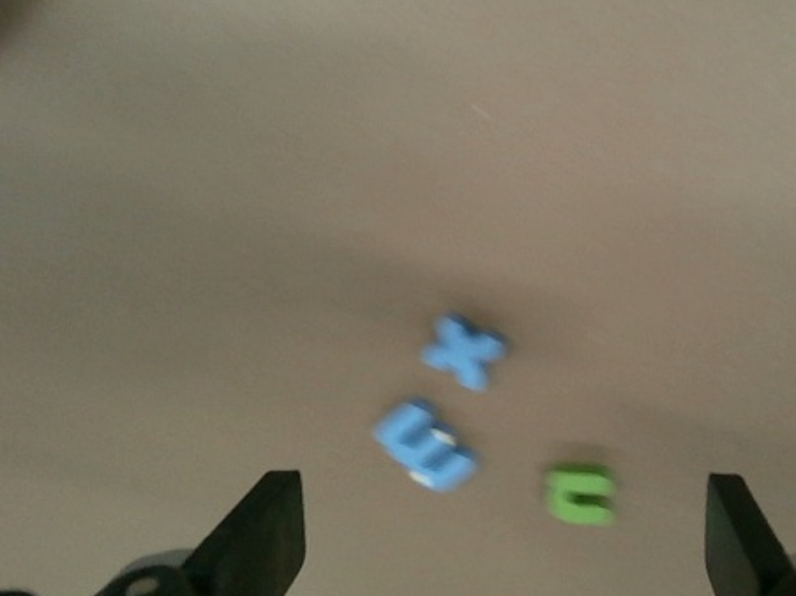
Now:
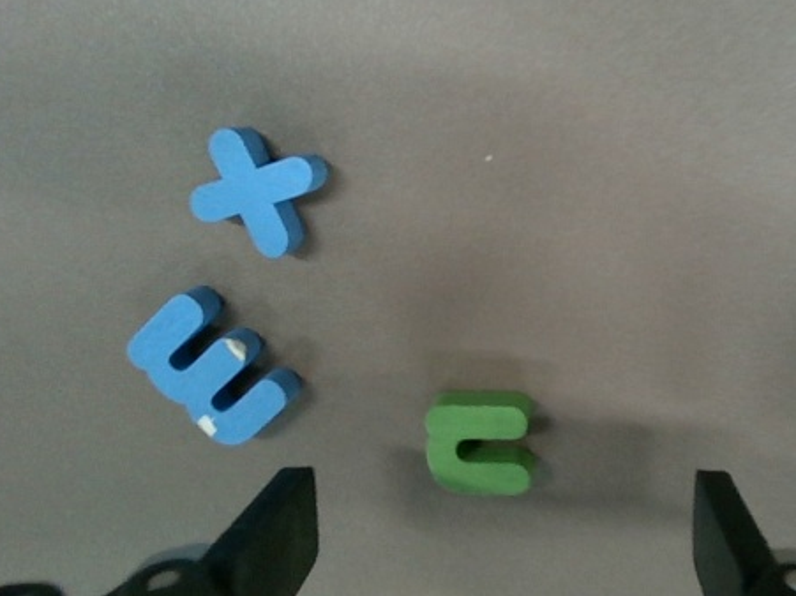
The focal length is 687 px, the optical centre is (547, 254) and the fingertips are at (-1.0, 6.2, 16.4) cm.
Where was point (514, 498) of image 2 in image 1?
[598, 526]
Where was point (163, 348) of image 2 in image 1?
[394, 432]
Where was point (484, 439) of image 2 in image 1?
[585, 494]
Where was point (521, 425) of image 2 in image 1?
[608, 486]
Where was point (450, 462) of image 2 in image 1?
[565, 506]
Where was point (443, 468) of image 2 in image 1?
[561, 509]
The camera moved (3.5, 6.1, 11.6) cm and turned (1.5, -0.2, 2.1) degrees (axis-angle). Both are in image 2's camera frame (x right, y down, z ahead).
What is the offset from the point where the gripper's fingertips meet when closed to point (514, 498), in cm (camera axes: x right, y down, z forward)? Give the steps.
Same point in image 1: (598, 526)
Lens distortion: small
Without the rotation = (598, 526) rotated by (-1.5, 0.2, -2.1) degrees = (611, 545)
Shift in x = 611 - 514 = 97 px
Pixels from centre = 611 - 547 = 64 px
Depth = (focal length · move right - pixels from centre · move ahead) / shift = (687 · 3.5 - 64 · 11.6) / 97 = (2404.5 - 742.4) / 97 = 1662.1 / 97 = 17.1 cm
Right of the camera = (x - centre x) · depth / focal length = (514 - 547) · 17.1 / 687 = -0.8 cm
Down from the camera = (y - centre y) · depth / focal length = (498 - 254) · 17.1 / 687 = 6.1 cm
From the fingertips = (right, down, depth) - fingertips = (-0.8, 6.1, 17.1) - (-1.0, 6.2, 16.4) = (0.2, -0.1, 0.7) cm
If I closed now, would that point be between the fingertips? maybe
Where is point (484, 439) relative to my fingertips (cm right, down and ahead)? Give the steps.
Same point in image 1: (585, 494)
Lens distortion: small
Without the rotation = (585, 494) rotated by (-1.5, 0.2, -2.1) degrees = (597, 513)
Shift in x = 597 - 484 = 113 px
Pixels from centre = 597 - 547 = 50 px
Depth = (focal length · move right - pixels from centre · move ahead) / shift = (687 · 3.5 - 50 · 11.6) / 113 = (2404.5 - 580) / 113 = 1824.5 / 113 = 16.1 cm
Right of the camera = (x - centre x) · depth / focal length = (484 - 547) · 16.1 / 687 = -1.5 cm
Down from the camera = (y - centre y) · depth / focal length = (439 - 254) · 16.1 / 687 = 4.3 cm
From the fingertips = (right, down, depth) - fingertips = (-1.5, 4.3, 16.1) - (-1.0, 6.2, 16.4) = (-0.5, -1.9, -0.3) cm
If I closed now, would that point be between the fingertips? no
